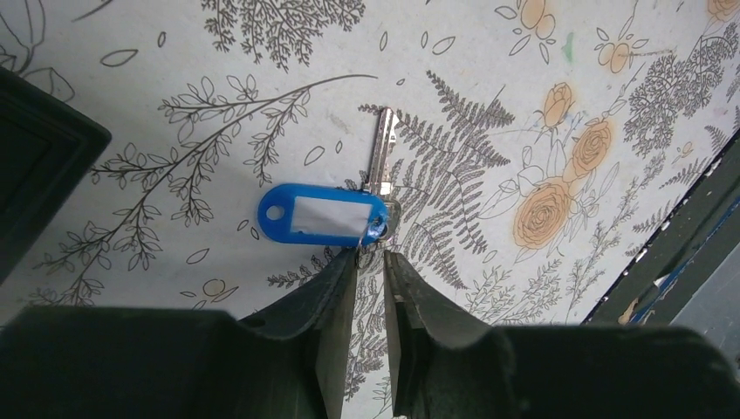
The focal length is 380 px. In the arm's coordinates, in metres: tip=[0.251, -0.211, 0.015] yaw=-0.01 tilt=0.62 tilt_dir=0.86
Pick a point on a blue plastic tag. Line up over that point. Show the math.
Blue plastic tag: at (321, 216)
Where the gripper would land: (361, 254)
Offset right in the picture ≈ -0.016 m
Offset up in the picture ≈ 0.021 m
Picture right, in the arm's axes = (cos(yaw), sin(yaw)) = (cos(-0.01), sin(-0.01)) = (1.000, -0.010)
Picture up, in the arm's axes = (-sin(yaw), cos(yaw)) = (0.010, 1.000)
Move = offset right × picture right + offset up × picture up = -0.016 × (1.000, -0.010) + 0.021 × (0.010, 1.000) = (-0.016, 0.021) m
Target = tip + move = (0.251, -0.211) + (-0.016, 0.021) = (0.235, -0.190) m
Length of the move = √((-0.016)² + 0.021²) = 0.026 m
Lined up before the move (within 0.02 m)? 0.026 ≥ 0.02, so no
